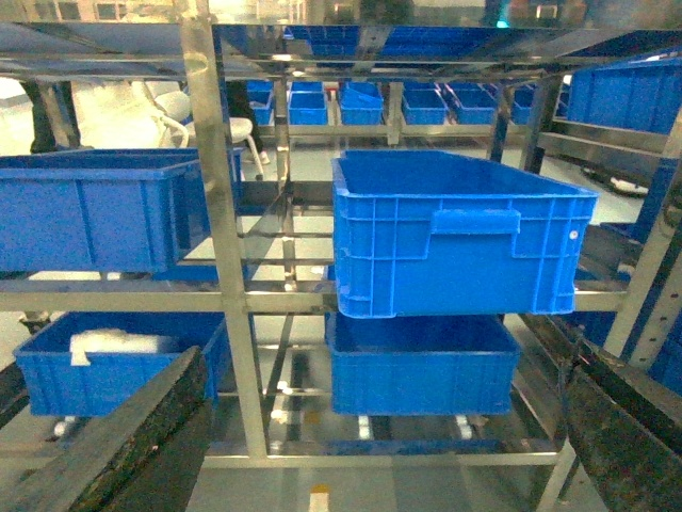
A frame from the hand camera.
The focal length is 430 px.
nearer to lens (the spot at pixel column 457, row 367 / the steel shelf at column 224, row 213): the steel shelf at column 224, row 213
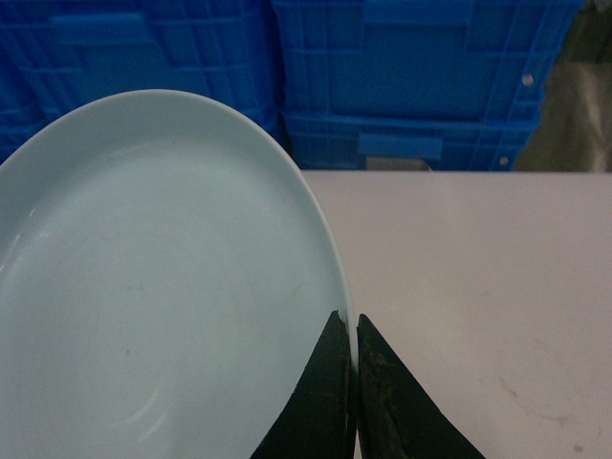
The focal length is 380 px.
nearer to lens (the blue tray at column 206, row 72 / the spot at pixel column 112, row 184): the spot at pixel column 112, row 184
